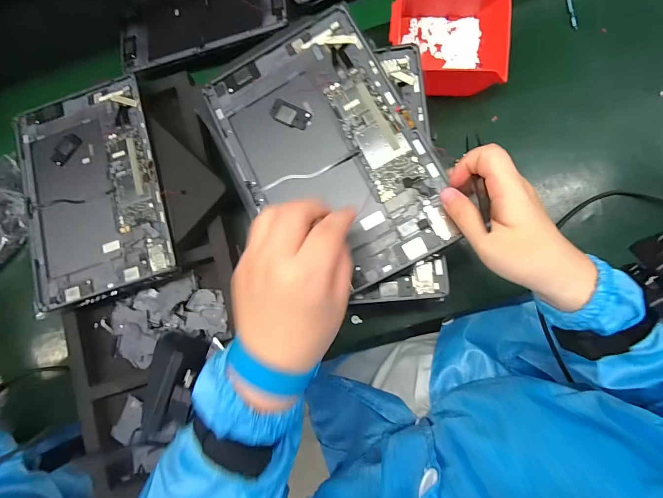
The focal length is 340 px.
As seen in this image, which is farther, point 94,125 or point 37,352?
point 37,352

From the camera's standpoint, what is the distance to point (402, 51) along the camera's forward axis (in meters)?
0.34

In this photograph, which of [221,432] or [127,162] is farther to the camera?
[127,162]

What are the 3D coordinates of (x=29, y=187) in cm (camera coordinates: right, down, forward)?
(-35.8, -7.5, 42.2)

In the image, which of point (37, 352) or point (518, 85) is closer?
point (518, 85)

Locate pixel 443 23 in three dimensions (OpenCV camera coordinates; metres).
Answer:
(0.147, -0.294, 0.423)

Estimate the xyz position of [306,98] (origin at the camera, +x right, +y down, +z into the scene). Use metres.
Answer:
(-0.023, -0.148, 0.327)

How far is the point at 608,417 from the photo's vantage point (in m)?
0.23

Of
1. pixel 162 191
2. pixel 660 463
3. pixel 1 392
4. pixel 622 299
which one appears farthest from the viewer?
pixel 1 392

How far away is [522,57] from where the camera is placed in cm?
40.3

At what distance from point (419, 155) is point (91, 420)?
0.47 m

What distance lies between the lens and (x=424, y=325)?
57.7cm

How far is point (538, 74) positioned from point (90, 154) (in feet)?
1.84

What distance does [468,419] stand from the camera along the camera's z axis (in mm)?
267

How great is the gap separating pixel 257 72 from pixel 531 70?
33.4 cm

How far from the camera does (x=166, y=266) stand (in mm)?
387

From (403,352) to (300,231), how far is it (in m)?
0.34

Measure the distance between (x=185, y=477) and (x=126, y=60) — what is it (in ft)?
1.72

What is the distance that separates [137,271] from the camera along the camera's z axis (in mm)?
391

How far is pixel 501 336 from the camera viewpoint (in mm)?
466

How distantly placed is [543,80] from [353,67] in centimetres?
26.1

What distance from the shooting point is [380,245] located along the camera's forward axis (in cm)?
30.0

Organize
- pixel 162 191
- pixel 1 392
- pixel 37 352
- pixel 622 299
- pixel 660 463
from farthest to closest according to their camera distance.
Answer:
pixel 37 352
pixel 1 392
pixel 162 191
pixel 622 299
pixel 660 463
